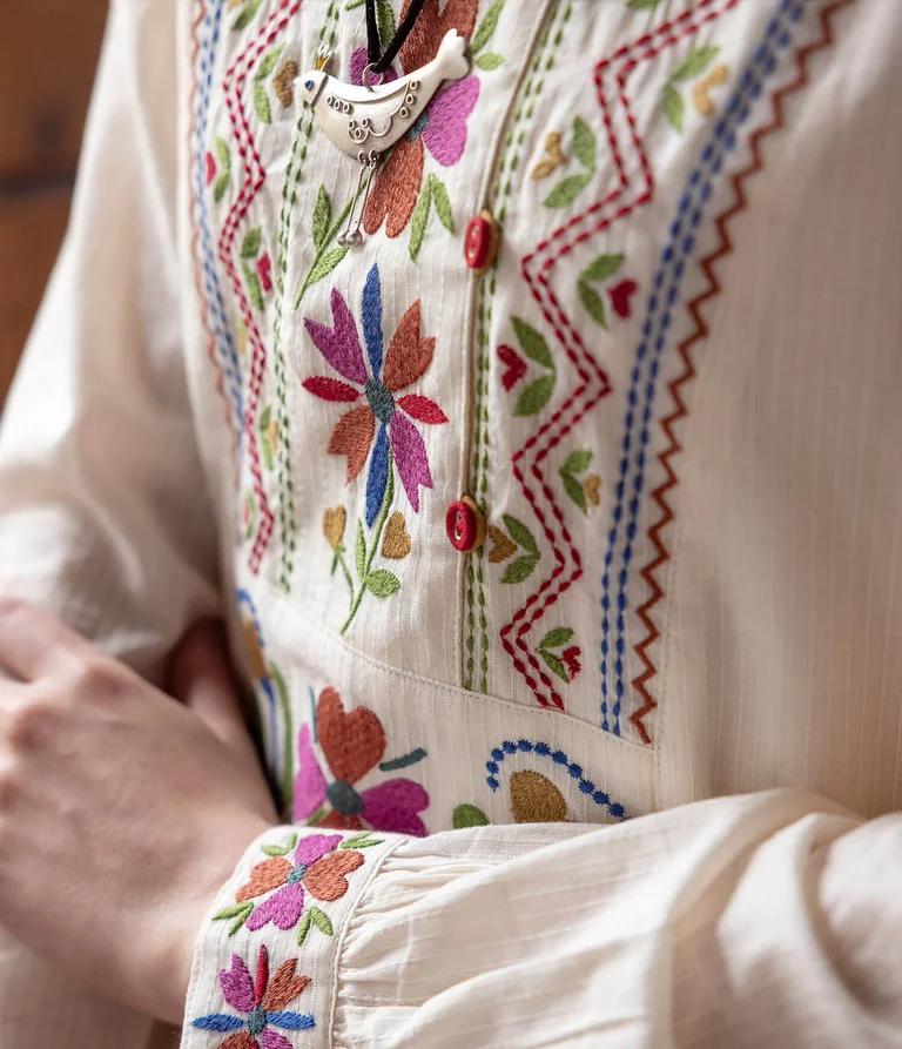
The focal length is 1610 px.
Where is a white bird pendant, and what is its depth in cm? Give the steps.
Position in the image: (377, 112)
Edge pixels: (340, 243), (455, 29)
Size in the image = √((455 − 340)² + (243 − 29)²) = 243 px
Actual size ≈ 5.9 cm
Depth = focal length × actual size ÷ size in the image = 1610 × 5.9 ÷ 243 = 39.1 cm
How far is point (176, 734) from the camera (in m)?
0.47
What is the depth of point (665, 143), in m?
0.34
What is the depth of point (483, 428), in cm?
37.9
